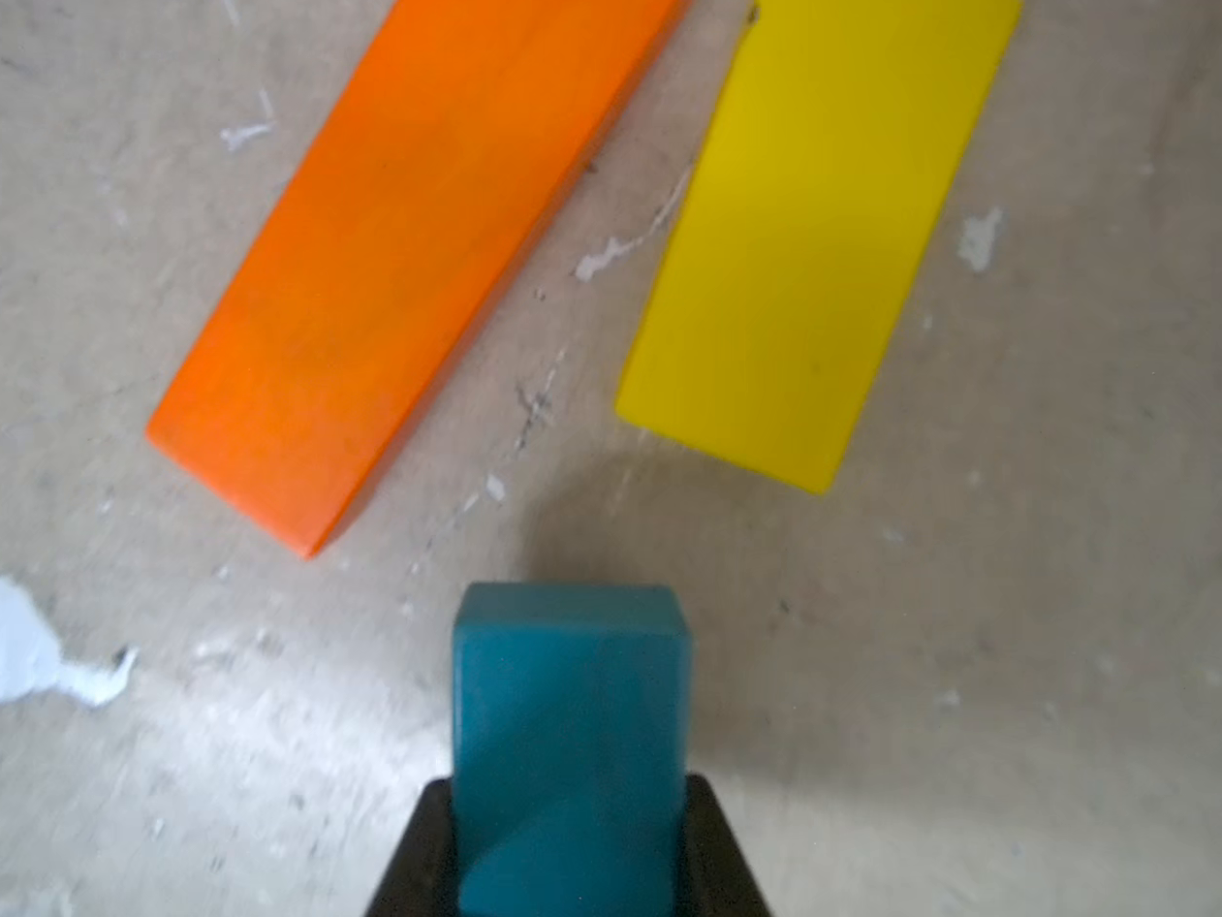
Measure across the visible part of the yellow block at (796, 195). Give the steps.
Real span ≈ 2.9 cm
Opposite edges: (701, 157), (924, 246)
Apparent span = √((924 − 701)² + (246 − 157)²) = 240 px
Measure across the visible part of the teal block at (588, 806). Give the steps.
Real span ≈ 2.9 cm
Opposite edges: (452, 805), (682, 807)
Apparent span = √((682 − 452)² + (807 − 805)²) = 230 px
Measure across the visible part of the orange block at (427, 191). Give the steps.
Real span ≈ 2.9 cm
Opposite edges: (323, 126), (523, 251)
Apparent span = √((523 − 323)² + (251 − 126)²) = 236 px
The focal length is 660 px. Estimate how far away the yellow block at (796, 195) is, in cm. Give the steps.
Distance from the camera = focal length × real span ÷ apparent span = 660 × 2.9 ÷ 240 = 8.0 cm
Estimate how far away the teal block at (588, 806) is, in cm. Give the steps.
Distance from the camera = focal length × real span ÷ apparent span = 660 × 2.9 ÷ 230 = 8.3 cm
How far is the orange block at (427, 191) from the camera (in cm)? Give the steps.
Distance from the camera = focal length × real span ÷ apparent span = 660 × 2.9 ÷ 236 = 8.1 cm
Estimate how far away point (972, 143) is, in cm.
9.3
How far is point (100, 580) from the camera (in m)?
0.11
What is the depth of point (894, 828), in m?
0.11
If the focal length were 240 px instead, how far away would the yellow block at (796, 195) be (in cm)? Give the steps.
Distance from the camera = focal length × real span ÷ apparent span = 240 × 2.9 ÷ 240 = 2.9 cm
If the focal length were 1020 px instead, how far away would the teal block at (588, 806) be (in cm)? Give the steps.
Distance from the camera = focal length × real span ÷ apparent span = 1020 × 2.9 ÷ 230 = 12.9 cm
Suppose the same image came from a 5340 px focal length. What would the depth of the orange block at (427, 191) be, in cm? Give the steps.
Distance from the camera = focal length × real span ÷ apparent span = 5340 × 2.9 ÷ 236 = 65.6 cm
